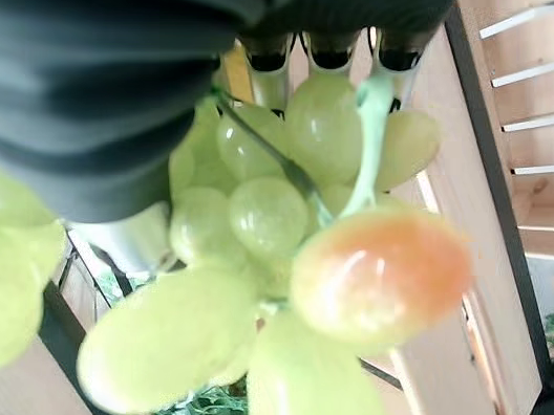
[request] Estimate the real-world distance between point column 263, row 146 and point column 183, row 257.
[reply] Best guess: 40 mm.
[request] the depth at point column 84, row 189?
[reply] 63 mm from the camera.
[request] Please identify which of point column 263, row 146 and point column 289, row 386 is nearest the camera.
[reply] Point column 289, row 386.
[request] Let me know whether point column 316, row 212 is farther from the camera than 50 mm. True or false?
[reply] True.
